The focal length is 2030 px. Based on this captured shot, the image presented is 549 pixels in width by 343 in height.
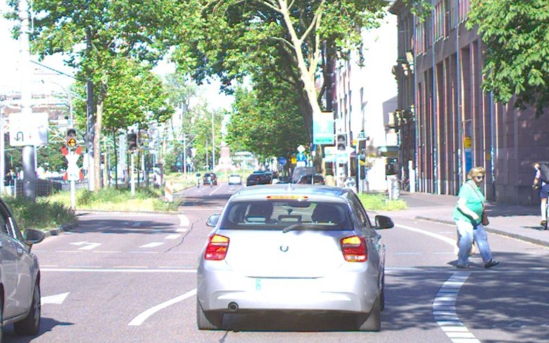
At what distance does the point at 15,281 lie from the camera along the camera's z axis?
16.2 metres

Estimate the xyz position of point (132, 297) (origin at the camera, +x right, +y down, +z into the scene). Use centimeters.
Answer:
(-167, 149, 2397)

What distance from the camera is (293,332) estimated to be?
19594mm

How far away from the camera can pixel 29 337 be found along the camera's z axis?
18436 millimetres

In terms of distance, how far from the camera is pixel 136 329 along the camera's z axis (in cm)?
1961

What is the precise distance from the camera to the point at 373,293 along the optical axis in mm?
18802

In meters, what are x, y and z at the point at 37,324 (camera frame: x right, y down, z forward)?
(-2.15, 1.38, 18.40)

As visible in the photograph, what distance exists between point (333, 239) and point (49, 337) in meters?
2.77

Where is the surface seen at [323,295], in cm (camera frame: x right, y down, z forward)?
(46, 115, 1899)

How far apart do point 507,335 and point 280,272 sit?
2383 millimetres

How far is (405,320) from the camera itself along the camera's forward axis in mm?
21096

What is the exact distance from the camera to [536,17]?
5535 centimetres

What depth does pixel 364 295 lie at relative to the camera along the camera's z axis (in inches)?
735

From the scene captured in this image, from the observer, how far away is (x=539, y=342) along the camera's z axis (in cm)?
1858
